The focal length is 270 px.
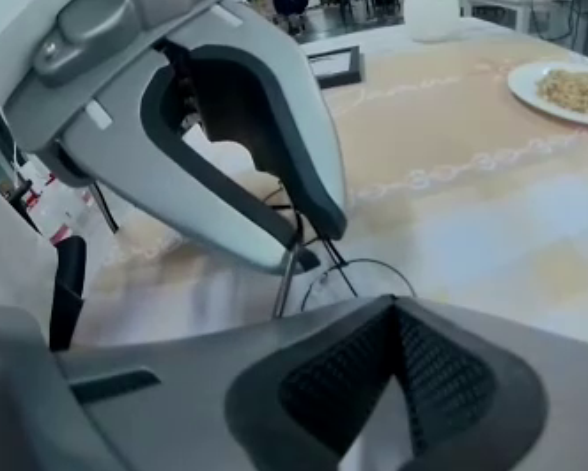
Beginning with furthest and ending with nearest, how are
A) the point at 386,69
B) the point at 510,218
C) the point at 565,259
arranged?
the point at 386,69
the point at 510,218
the point at 565,259

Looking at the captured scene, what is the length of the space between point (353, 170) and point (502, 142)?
11.9 cm

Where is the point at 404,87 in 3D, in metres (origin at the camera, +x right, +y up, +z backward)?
(0.117, 0.166, -0.250)

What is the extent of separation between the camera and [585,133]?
0.366ft

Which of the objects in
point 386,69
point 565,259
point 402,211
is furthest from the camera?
point 386,69

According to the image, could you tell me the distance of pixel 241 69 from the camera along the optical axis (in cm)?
10.1

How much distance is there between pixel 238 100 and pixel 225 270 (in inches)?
4.03

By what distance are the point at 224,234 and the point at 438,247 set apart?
103 millimetres

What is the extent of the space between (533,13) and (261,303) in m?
1.690

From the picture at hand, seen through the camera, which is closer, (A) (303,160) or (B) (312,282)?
(A) (303,160)

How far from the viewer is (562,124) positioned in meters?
0.127

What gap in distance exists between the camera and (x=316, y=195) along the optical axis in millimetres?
101

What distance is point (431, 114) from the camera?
20.1 centimetres

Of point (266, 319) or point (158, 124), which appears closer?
point (158, 124)

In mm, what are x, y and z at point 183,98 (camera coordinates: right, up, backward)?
(-53, 56, -112)

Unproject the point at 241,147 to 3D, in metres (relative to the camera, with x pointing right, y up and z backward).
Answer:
(-0.056, 0.085, -0.272)

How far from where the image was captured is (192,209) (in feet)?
0.307

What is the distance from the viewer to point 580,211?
0.305 feet

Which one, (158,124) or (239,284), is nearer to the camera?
(158,124)

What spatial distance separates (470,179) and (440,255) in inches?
2.45

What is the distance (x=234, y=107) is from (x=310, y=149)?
50 millimetres

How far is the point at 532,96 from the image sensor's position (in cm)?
15.0

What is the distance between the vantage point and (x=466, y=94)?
200 millimetres
